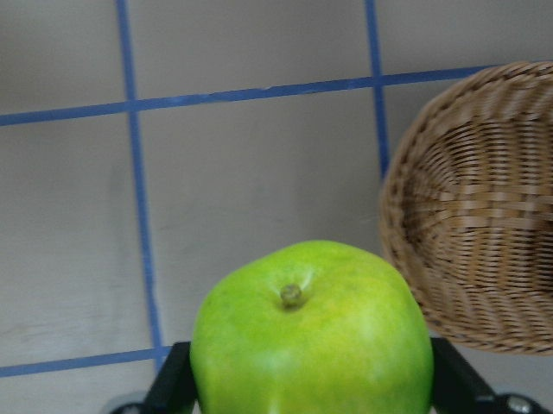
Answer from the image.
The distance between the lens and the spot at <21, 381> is 37.8 cm.
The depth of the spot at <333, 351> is 13.2 cm.
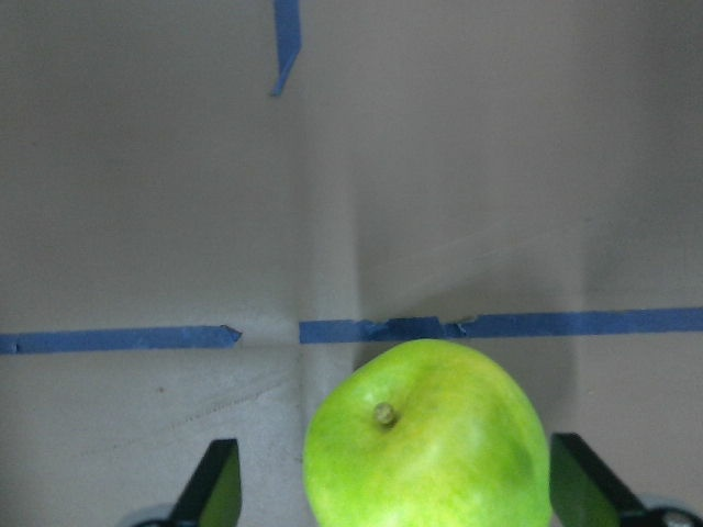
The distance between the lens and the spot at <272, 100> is 20.4 cm.
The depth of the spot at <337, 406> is 17.4 cm.
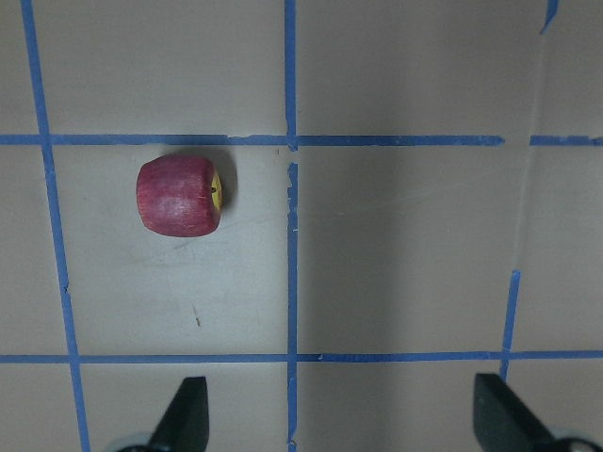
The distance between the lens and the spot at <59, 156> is 42.5 cm.
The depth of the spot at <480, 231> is 45.4 cm.
